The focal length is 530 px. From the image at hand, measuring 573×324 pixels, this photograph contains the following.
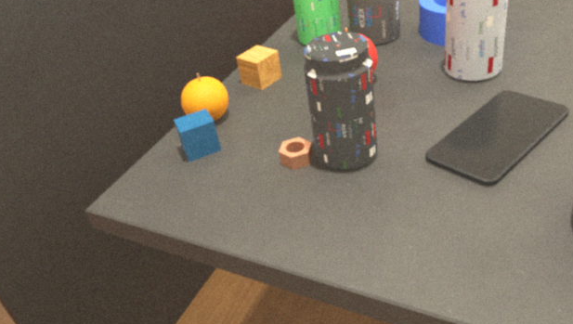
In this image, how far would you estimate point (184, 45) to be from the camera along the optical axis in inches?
47.04

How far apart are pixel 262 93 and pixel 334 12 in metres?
0.175

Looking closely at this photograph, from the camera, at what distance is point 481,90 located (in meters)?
0.637

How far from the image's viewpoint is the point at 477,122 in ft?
1.881

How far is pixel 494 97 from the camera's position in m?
0.607

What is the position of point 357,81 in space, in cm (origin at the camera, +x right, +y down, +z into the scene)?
(6.5, -7.5, 48.8)

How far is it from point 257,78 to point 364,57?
0.250 meters

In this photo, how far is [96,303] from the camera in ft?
3.550

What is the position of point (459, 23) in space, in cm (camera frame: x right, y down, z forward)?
(19.8, -16.0, 61.5)

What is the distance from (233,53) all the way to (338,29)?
2.087ft

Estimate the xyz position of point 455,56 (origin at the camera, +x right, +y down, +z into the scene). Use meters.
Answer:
(0.202, -0.128, 0.642)

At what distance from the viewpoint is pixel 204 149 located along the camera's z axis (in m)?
0.605

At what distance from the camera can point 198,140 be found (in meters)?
0.596

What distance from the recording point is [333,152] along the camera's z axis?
53.6 centimetres

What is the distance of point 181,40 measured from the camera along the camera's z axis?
1183 millimetres
